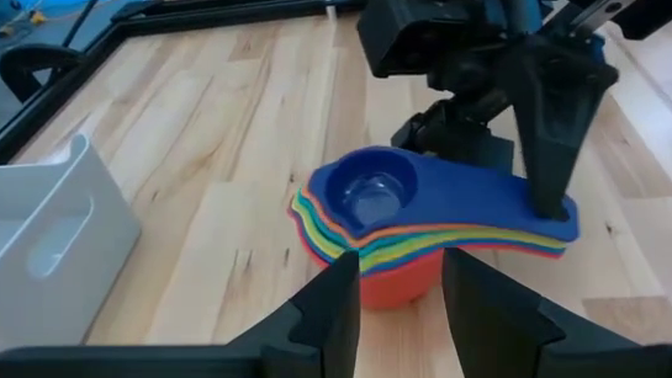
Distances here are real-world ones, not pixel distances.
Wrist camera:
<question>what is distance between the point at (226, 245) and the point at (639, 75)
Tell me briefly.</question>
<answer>Just about 0.395 metres.</answer>
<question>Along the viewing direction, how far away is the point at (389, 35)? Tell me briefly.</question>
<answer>Close to 0.203 metres.</answer>
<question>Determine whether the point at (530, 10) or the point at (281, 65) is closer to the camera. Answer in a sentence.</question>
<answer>The point at (530, 10) sits closer.</answer>
